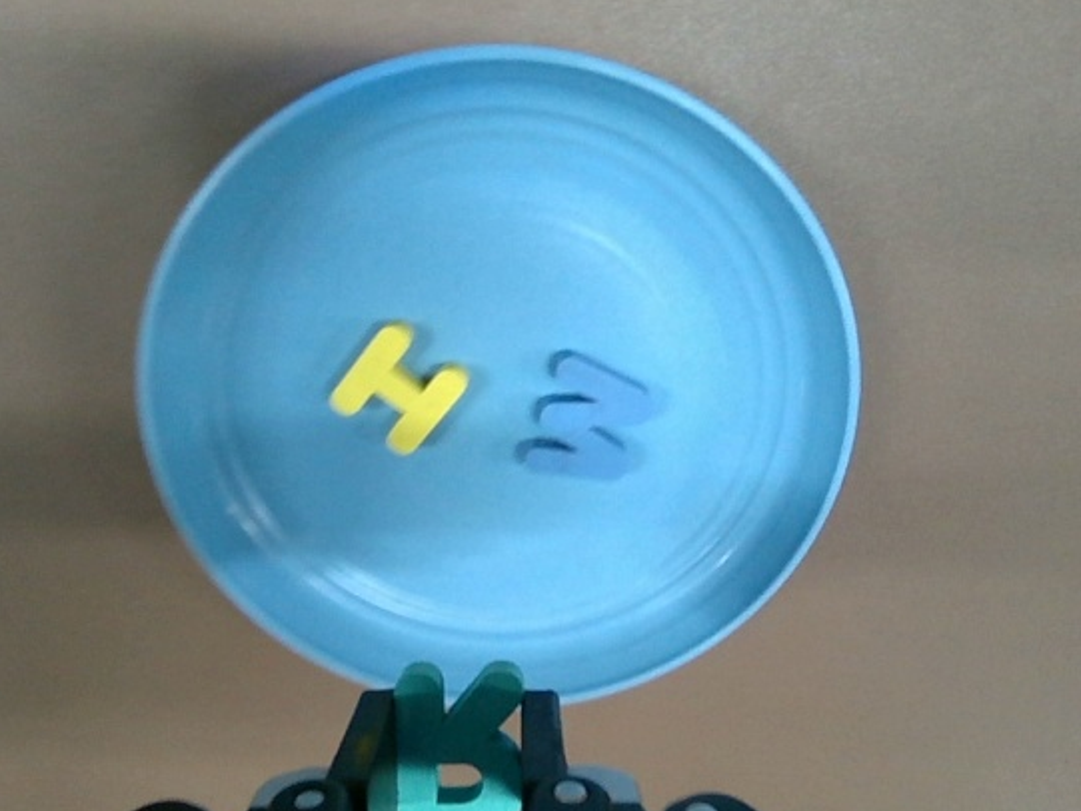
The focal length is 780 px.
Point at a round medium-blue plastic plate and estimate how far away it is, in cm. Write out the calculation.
Position in the image: (530, 204)
Edges: (141, 350), (857, 389)
Size in the image = √((857 − 141)² + (389 − 350)²) = 717 px
Real size ≈ 19.2 cm
Depth = focal length × real size / size in the image = 780 × 19.2 / 717 = 20.9 cm
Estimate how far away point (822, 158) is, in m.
0.207
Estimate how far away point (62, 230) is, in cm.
21.5
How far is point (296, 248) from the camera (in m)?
0.208
